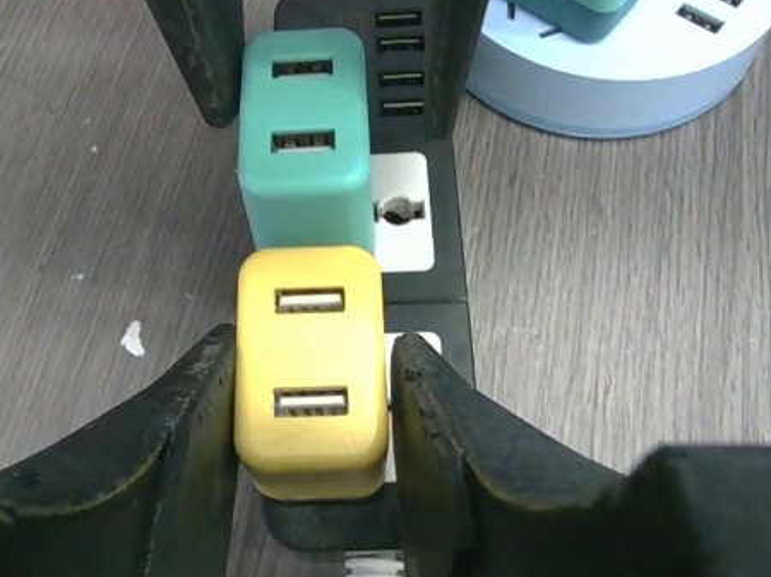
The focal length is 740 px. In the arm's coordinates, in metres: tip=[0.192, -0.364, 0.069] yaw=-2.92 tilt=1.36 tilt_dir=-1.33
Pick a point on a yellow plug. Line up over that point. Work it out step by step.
Yellow plug: at (310, 355)
Where the gripper would land: (316, 344)
Gap right in the picture ≈ 0.002 m
Gap up in the picture ≈ -0.011 m
Picture right, in the arm's axes = (cos(yaw), sin(yaw)) = (cos(-2.92), sin(-2.92)) = (-0.976, -0.220)
Picture up, in the arm's axes = (-sin(yaw), cos(yaw)) = (0.220, -0.976)
Move = gap right × picture right + gap up × picture up = 0.002 × (-0.976, -0.220) + (-0.011) × (0.220, -0.976) = (-0.004, 0.010) m
Target = tip + move = (0.192, -0.364) + (-0.004, 0.010) = (0.188, -0.354) m
Length of the move = √((-0.004)² + 0.010²) = 0.011 m
Lined up already (within 0.02 m)? 0.011 < 0.02, so yes
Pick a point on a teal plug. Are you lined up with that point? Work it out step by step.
Teal plug: at (304, 141)
Where the gripper would land: (316, 344)
Gap right in the picture ≈ 0.001 m
Gap up in the picture ≈ 0.028 m
Picture right, in the arm's axes = (cos(yaw), sin(yaw)) = (cos(-2.92), sin(-2.92)) = (-0.976, -0.220)
Picture up, in the arm's axes = (-sin(yaw), cos(yaw)) = (0.220, -0.976)
Move = gap right × picture right + gap up × picture up = 0.001 × (-0.976, -0.220) + 0.028 × (0.220, -0.976) = (0.005, -0.028) m
Target = tip + move = (0.192, -0.364) + (0.005, -0.028) = (0.197, -0.392) m
Length of the move = √(0.005² + (-0.028)²) = 0.028 m
Lined up (within 0.02 m)? 0.028 ≥ 0.02, so no
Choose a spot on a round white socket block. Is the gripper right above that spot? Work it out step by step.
Round white socket block: at (667, 28)
Where the gripper would land: (316, 344)
Gap right in the picture ≈ 0.096 m
Gap up in the picture ≈ 0.098 m
Picture right, in the arm's axes = (cos(yaw), sin(yaw)) = (cos(-2.92), sin(-2.92)) = (-0.976, -0.220)
Picture up, in the arm's axes = (-sin(yaw), cos(yaw)) = (0.220, -0.976)
Move = gap right × picture right + gap up × picture up = 0.096 × (-0.976, -0.220) + 0.098 × (0.220, -0.976) = (-0.072, -0.117) m
Target = tip + move = (0.192, -0.364) + (-0.072, -0.117) = (0.120, -0.481) m
Length of the move = √((-0.072)² + (-0.117)²) = 0.137 m
Lined up (within 0.02 m)? 0.137 ≥ 0.02, so no
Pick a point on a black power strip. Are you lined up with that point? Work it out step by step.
Black power strip: at (430, 302)
Where the gripper would land: (316, 344)
Gap right in the picture ≈ 0.025 m
Gap up in the picture ≈ 0.018 m
Picture right, in the arm's axes = (cos(yaw), sin(yaw)) = (cos(-2.92), sin(-2.92)) = (-0.976, -0.220)
Picture up, in the arm's axes = (-sin(yaw), cos(yaw)) = (0.220, -0.976)
Move = gap right × picture right + gap up × picture up = 0.025 × (-0.976, -0.220) + 0.018 × (0.220, -0.976) = (-0.020, -0.023) m
Target = tip + move = (0.192, -0.364) + (-0.020, -0.023) = (0.172, -0.387) m
Length of the move = √((-0.020)² + (-0.023)²) = 0.030 m
Lined up (within 0.02 m)? 0.030 ≥ 0.02, so no
